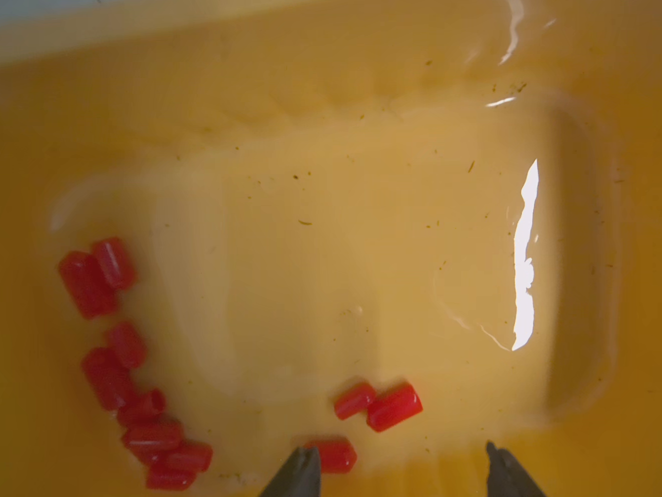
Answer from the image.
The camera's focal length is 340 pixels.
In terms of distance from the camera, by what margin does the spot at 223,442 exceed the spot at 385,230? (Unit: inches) 1.0 inches
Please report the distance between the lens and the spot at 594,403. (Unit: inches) 5.0 inches
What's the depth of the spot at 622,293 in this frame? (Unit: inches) 4.6 inches
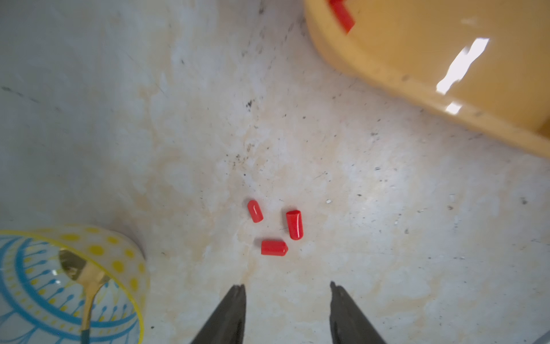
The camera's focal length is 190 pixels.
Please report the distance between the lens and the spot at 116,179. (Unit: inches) 5.9 inches
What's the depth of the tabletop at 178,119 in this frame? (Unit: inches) 5.4 inches
